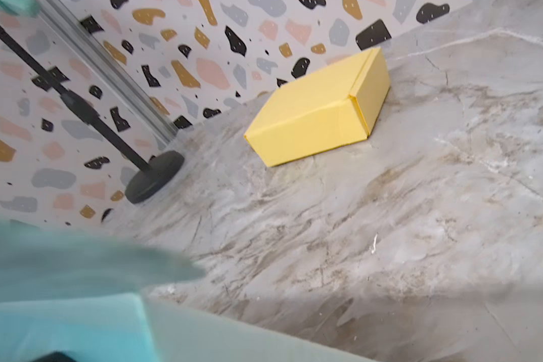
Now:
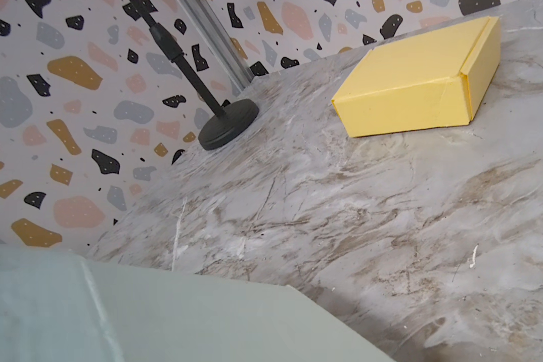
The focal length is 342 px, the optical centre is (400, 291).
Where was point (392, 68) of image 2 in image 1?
[293, 101]
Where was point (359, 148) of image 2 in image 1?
[277, 175]
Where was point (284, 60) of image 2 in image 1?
[206, 111]
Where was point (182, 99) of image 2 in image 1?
[105, 160]
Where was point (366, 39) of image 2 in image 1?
[279, 82]
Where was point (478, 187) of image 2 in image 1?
[376, 187]
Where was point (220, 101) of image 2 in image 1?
[146, 157]
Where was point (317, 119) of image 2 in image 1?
[238, 157]
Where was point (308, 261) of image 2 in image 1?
[234, 280]
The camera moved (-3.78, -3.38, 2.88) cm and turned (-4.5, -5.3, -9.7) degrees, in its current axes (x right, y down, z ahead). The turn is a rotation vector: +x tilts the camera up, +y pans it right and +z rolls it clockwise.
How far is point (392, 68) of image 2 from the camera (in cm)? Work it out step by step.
In image 1: (293, 101)
Lens distortion: small, but non-square pixels can throw off triangulation
Depth ~ 35.0 cm
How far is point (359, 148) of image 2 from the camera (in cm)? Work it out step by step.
In image 1: (277, 175)
Lens distortion: small, but non-square pixels can throw off triangulation
Depth ~ 37.6 cm
